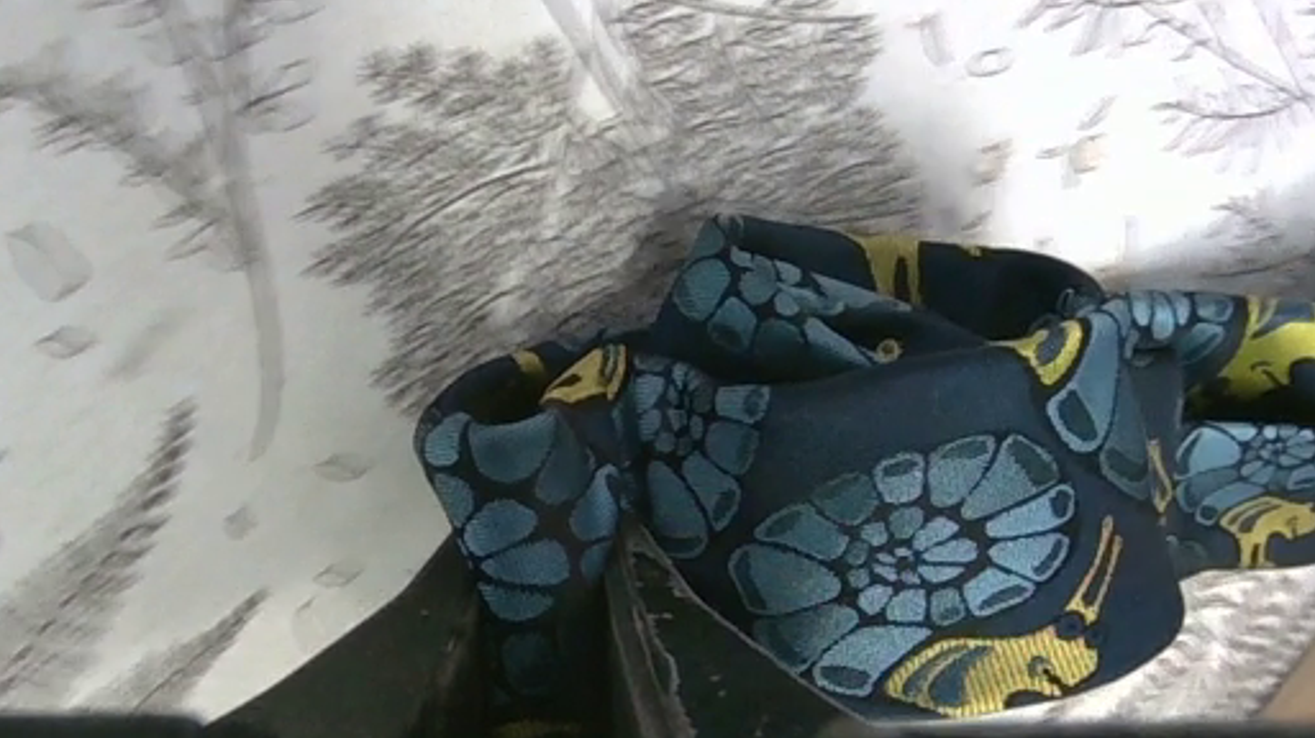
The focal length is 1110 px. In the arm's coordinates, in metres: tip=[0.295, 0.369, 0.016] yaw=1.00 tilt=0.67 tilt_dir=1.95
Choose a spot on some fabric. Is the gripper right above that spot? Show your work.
Fabric: pixel (931, 447)
Spot straight below the gripper: (524, 502)
Offset right in the picture ≈ 0.032 m
Offset up in the picture ≈ 0.018 m
Picture right, in the arm's axes = (cos(yaw), sin(yaw)) = (cos(1.00), sin(1.00)) = (0.540, 0.841)
Picture up, in the arm's axes = (-sin(yaw), cos(yaw)) = (-0.841, 0.540)
Move = offset right × picture right + offset up × picture up = 0.032 × (0.540, 0.841) + 0.018 × (-0.841, 0.540) = (0.002, 0.037) m
Goal = tip + move = (0.295, 0.369) + (0.002, 0.037) = (0.297, 0.406) m
Distance to move = √(0.002² + 0.037²) = 0.037 m
Lined up (within 0.02 m)? 0.037 ≥ 0.02, so no
